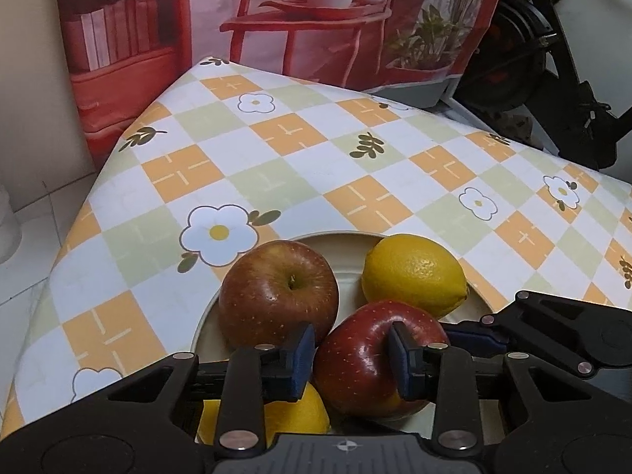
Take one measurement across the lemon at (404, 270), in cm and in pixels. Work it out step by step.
True span ≈ 5.7 cm
Endpoints: (365, 261), (467, 286)
Span in the image = √((467 - 365)² + (286 - 261)²) = 105 px
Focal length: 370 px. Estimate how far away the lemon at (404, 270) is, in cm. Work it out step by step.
Depth = focal length · true span / span in the image = 370 · 5.7 / 105 = 20.1 cm
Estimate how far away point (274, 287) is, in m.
0.153
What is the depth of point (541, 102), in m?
1.109
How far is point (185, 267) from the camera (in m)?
0.206
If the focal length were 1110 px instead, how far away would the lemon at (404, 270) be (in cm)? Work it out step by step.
Depth = focal length · true span / span in the image = 1110 · 5.7 / 105 = 60.3 cm
